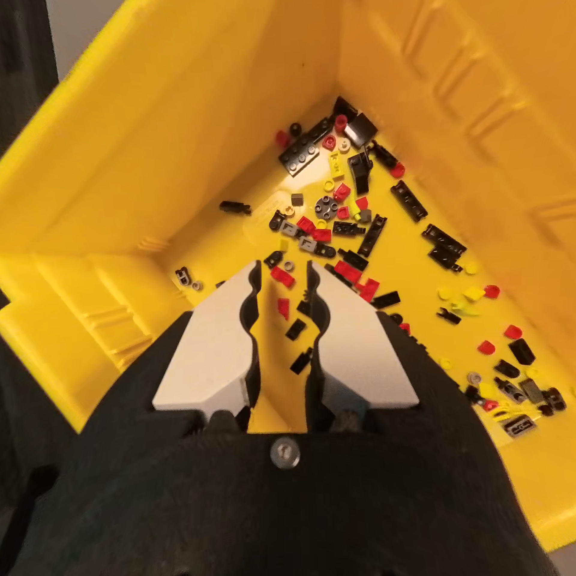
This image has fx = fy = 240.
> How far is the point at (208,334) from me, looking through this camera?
0.08 m
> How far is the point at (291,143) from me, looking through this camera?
0.17 m
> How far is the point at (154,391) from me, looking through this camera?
0.07 m
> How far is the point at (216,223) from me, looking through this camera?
0.18 m
